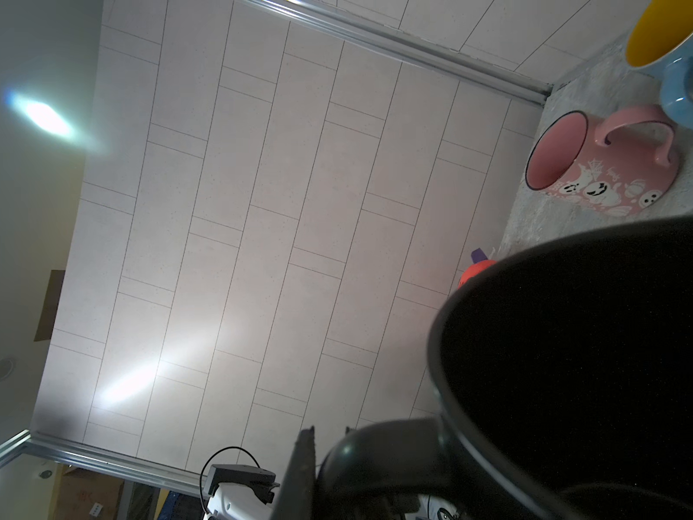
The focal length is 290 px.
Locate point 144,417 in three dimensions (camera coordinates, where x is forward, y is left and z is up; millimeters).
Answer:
(673, 500, -362)

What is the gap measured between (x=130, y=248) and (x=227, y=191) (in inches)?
10.23

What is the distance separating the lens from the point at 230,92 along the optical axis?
653 mm

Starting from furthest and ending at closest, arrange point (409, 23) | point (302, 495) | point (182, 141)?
1. point (182, 141)
2. point (409, 23)
3. point (302, 495)

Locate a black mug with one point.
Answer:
(606, 360)

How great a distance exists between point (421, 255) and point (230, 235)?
0.45 m

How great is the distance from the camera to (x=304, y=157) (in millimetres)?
671

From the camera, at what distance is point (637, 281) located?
0.08m

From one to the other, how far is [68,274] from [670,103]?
1025 mm

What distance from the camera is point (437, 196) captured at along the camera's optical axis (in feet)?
2.27

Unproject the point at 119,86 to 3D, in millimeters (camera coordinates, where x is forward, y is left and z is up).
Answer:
(640, 499, 356)

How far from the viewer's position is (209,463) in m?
0.68

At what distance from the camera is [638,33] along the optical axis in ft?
1.05

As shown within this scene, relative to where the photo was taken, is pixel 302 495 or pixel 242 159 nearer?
pixel 302 495

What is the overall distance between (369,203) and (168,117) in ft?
1.59

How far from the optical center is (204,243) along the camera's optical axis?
26.31 inches

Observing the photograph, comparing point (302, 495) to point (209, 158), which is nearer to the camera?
point (302, 495)

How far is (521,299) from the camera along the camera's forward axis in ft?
0.29
